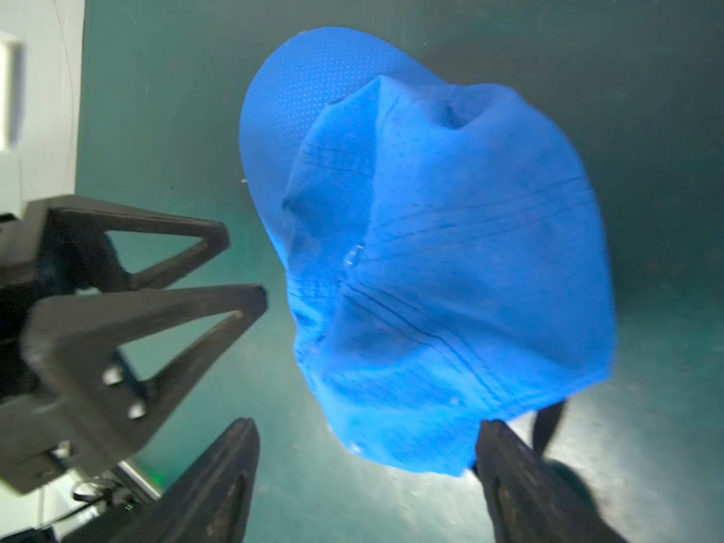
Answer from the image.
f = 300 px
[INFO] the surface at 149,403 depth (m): 0.12
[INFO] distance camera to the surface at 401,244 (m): 0.12
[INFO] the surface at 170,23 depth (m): 0.36
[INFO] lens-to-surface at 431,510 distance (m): 0.20
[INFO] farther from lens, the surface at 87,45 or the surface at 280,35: surface at 87,45
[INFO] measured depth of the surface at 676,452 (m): 0.15
